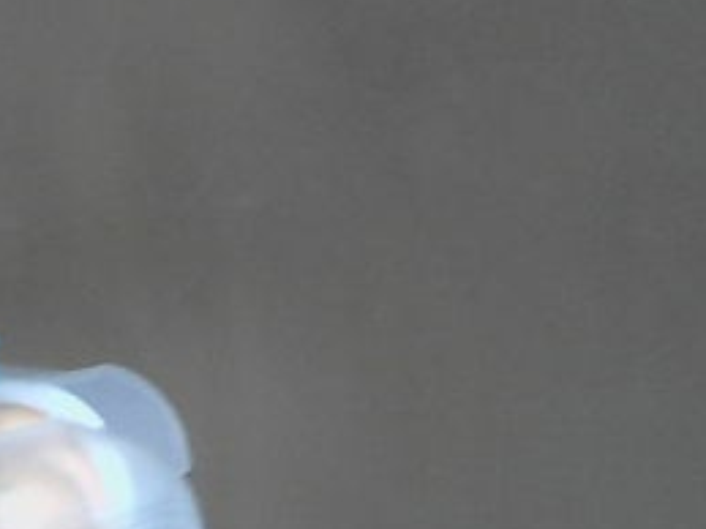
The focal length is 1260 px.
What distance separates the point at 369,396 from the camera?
0.269 meters

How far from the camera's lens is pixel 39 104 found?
289 millimetres

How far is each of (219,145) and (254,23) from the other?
0.028 m

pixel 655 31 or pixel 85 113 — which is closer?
pixel 655 31

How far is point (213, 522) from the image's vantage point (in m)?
0.284

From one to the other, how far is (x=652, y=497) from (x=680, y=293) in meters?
0.040

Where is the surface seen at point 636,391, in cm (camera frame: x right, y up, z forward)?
(5.5, -2.4, 25.0)

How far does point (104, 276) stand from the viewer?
288 millimetres

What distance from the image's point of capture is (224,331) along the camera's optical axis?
0.915ft

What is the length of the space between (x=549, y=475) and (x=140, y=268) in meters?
0.100

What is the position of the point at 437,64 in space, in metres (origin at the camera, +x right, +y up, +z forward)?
(0.017, 0.041, 0.257)

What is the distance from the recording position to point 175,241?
280 mm

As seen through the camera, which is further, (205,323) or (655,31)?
(205,323)

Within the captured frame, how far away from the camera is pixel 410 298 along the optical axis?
0.263 metres

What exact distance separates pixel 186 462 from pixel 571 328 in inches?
3.58

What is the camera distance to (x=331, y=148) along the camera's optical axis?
266mm

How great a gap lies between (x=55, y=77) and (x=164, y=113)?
30mm

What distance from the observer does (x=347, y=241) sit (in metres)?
0.267

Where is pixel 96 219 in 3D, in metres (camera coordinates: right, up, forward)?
(-0.059, 0.010, 0.287)
